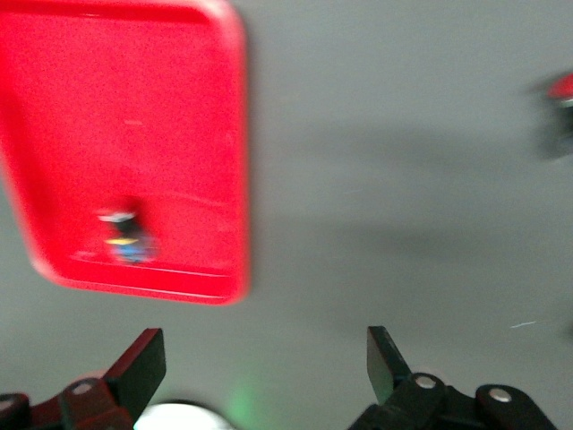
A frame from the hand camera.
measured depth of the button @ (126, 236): 40.1 cm
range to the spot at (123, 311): 50.0 cm
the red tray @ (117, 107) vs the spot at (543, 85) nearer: the spot at (543, 85)
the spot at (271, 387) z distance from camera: 53.7 cm
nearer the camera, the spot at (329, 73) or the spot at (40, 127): the spot at (329, 73)
